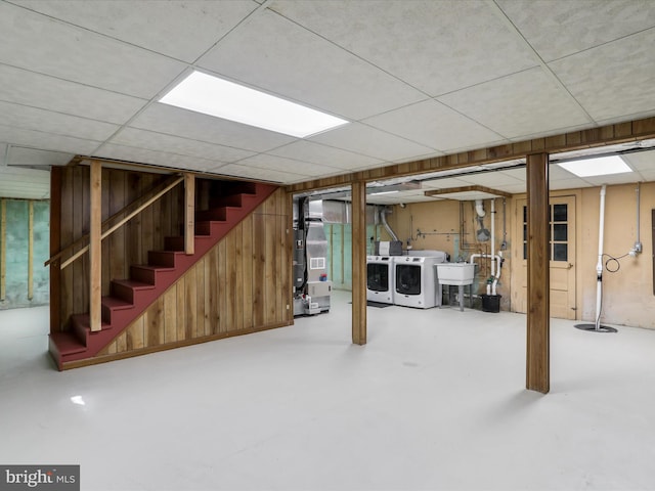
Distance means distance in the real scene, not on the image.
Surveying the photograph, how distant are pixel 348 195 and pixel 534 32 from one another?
505cm

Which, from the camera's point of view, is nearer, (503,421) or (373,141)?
(503,421)

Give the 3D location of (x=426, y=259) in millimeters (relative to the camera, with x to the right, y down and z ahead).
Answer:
(1863, 261, 6949)

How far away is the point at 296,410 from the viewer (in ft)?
9.00

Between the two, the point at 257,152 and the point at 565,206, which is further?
the point at 565,206

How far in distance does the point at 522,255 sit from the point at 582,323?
141 centimetres

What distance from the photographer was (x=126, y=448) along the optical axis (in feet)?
7.35

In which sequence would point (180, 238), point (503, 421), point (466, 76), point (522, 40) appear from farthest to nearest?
point (180, 238) → point (503, 421) → point (466, 76) → point (522, 40)

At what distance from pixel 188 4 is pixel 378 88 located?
1047mm

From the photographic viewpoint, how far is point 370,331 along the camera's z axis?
16.9 ft

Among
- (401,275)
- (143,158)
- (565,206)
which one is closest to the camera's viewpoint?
(143,158)

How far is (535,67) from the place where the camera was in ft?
5.84

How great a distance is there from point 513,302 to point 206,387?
5.56 meters

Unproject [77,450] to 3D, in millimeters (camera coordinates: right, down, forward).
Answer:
(-1508, 1237, 2221)

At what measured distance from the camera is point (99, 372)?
11.7 feet

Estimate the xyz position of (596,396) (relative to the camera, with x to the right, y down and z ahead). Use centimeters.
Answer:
(218, 122, 299)

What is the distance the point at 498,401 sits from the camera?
9.49 feet

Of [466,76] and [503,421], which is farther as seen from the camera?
[503,421]

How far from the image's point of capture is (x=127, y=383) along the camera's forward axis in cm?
329

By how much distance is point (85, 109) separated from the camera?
2.34 metres

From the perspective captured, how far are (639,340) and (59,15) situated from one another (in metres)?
6.29

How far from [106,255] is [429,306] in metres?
5.32

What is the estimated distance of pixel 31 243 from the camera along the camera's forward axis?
6883 mm
